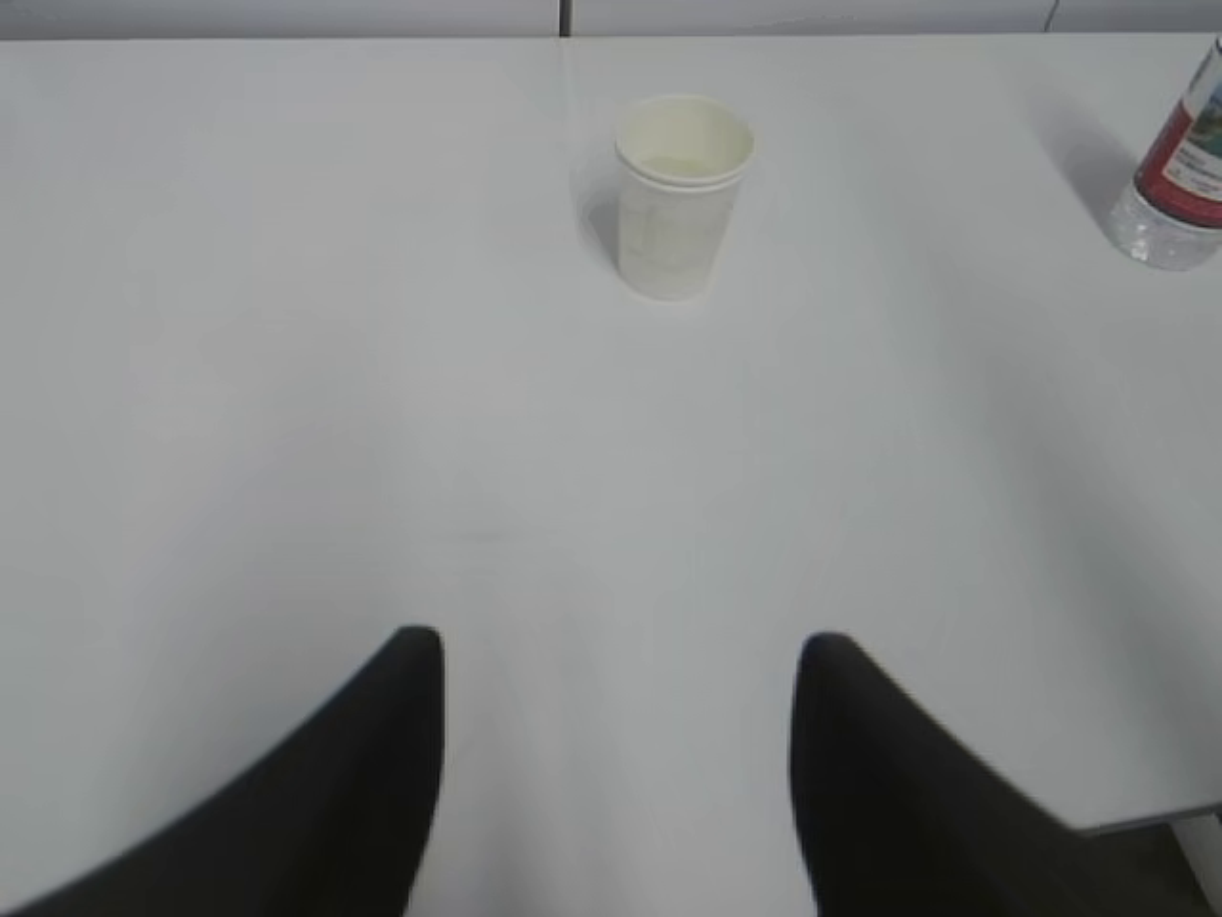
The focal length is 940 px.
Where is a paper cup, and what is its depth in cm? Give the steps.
Location: (684, 148)
Edges: (685, 96), (685, 298)
Size in the image = 298 - 96 = 202 px
Physical size ≈ 10.2 cm
Depth = focal length * physical size / size in the image = 940 * 10.2 / 202 = 47.5 cm
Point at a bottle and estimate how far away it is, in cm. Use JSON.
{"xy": [1165, 224], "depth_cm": 52.4}
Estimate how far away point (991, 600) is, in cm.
39.5
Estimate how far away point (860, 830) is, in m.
0.10
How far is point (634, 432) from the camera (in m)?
0.44
